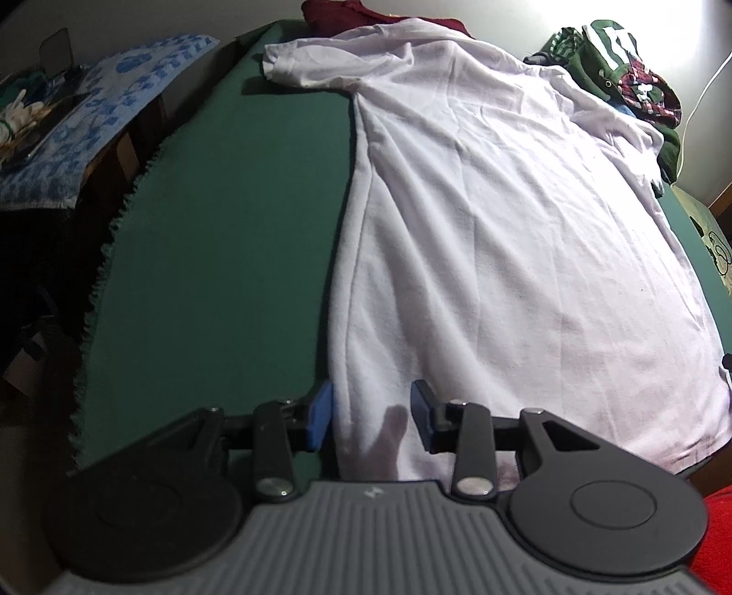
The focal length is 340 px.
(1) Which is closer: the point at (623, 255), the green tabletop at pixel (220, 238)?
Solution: The green tabletop at pixel (220, 238)
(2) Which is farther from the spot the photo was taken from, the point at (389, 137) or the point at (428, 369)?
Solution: The point at (389, 137)
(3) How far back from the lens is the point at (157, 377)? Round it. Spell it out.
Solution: Fifteen centimetres
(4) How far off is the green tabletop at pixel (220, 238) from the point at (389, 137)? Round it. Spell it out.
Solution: Seventeen centimetres
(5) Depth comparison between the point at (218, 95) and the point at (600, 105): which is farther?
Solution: The point at (600, 105)
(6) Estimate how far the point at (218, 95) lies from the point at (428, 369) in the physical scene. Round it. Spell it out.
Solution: Thirty-five centimetres
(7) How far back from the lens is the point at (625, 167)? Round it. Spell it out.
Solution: Thirty-nine centimetres
